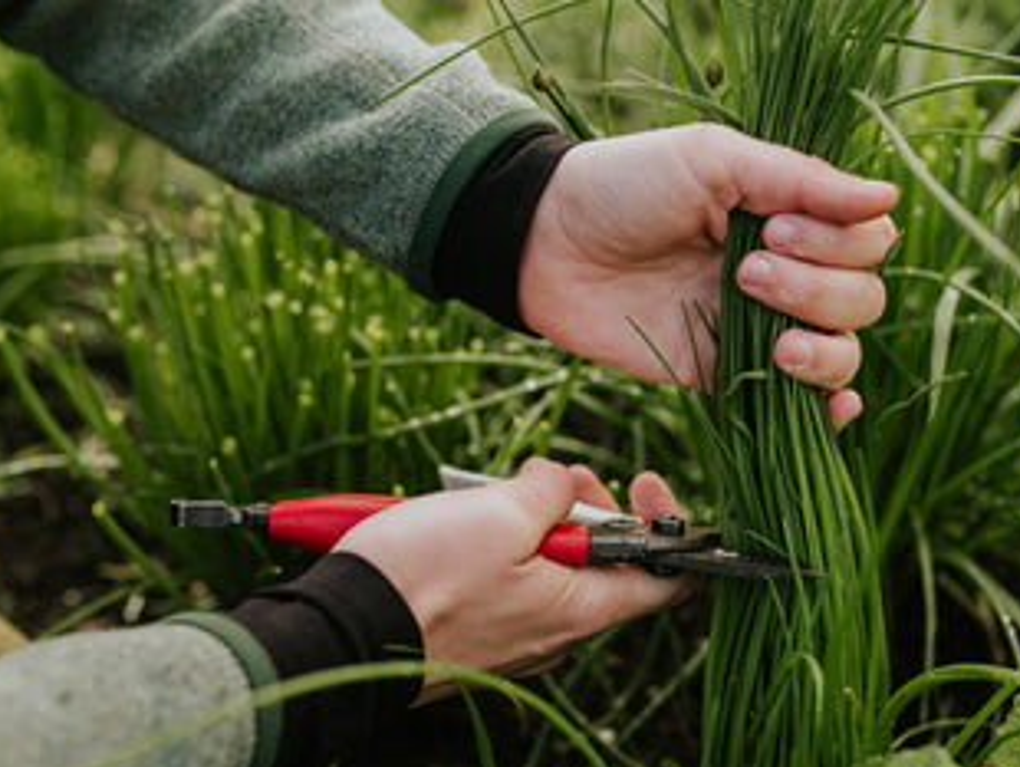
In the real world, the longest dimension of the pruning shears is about 19cm.
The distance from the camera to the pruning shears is 38cm.
